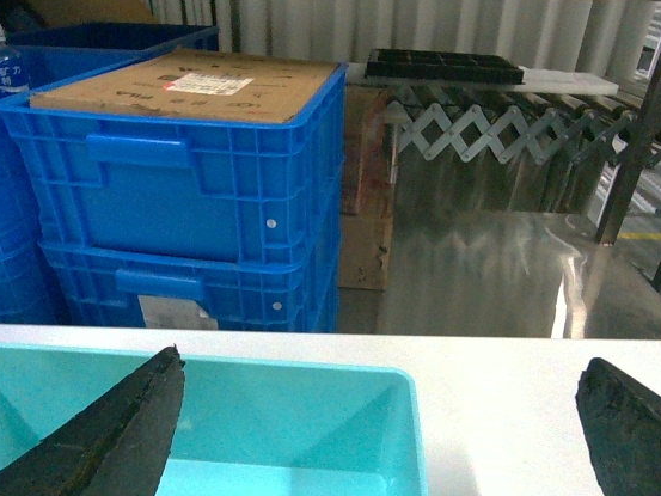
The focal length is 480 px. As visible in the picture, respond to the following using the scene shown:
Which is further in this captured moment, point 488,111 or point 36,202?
point 488,111

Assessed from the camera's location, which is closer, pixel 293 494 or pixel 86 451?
pixel 86 451

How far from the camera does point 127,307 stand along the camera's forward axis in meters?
0.590

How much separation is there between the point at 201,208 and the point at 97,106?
16.7 cm

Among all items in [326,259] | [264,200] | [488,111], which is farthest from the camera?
[488,111]

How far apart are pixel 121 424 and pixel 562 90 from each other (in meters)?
1.629

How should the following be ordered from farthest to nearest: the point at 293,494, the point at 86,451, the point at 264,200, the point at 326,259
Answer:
the point at 326,259
the point at 264,200
the point at 293,494
the point at 86,451

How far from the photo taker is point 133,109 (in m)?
0.512

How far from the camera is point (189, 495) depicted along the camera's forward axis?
34.1cm

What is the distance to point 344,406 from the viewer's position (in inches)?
12.81

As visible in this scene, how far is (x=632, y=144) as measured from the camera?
1.108 m

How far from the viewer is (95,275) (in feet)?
1.868

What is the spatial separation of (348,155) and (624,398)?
85.3 cm

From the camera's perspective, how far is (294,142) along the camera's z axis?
0.474 m

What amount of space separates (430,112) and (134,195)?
979mm

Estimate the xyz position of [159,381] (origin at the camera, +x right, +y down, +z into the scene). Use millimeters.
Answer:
(-31, 24, 87)

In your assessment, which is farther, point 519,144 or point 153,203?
point 519,144

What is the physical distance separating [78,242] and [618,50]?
6.682 ft

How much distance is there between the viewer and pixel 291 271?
0.524 meters

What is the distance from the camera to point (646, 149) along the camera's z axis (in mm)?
1103

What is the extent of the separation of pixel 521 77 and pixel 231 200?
119.5 cm

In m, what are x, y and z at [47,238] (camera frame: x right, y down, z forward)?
(-0.329, -0.011, 0.558)

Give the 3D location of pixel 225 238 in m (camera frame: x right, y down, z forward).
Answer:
(-0.114, -0.010, 0.523)
